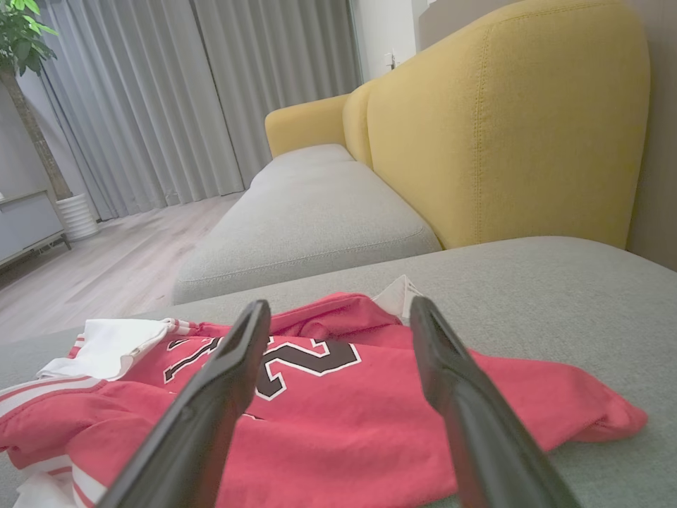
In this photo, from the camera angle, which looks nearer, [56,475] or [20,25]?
[56,475]

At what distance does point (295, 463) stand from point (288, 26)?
3950 millimetres

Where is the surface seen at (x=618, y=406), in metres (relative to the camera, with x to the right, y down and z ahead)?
(0.163, 0.088, 0.191)

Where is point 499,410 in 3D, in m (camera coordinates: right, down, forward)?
(0.033, 0.033, 0.070)

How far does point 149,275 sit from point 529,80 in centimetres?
185.0

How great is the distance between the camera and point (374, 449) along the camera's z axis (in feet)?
0.648

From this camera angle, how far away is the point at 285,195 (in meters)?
1.077

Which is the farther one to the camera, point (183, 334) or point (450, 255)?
point (450, 255)

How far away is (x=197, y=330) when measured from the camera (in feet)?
1.062

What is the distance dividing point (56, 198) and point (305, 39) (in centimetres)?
271.0

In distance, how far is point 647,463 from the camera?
0.175 metres

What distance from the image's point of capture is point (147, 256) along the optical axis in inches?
85.06

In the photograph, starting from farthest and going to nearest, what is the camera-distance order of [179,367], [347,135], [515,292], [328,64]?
1. [328,64]
2. [347,135]
3. [515,292]
4. [179,367]

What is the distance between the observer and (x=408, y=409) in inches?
8.35

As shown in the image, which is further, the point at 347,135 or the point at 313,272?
the point at 347,135

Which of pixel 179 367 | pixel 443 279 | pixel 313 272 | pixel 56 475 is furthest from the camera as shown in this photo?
pixel 313 272

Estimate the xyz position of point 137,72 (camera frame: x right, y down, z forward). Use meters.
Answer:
(-1.927, -1.737, 3.390)

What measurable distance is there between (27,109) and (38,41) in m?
0.548

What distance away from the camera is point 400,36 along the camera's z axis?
6.436 ft

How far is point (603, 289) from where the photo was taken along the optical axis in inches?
13.06

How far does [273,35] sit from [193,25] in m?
0.742

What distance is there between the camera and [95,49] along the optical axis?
3293 millimetres

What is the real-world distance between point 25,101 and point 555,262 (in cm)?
399.6
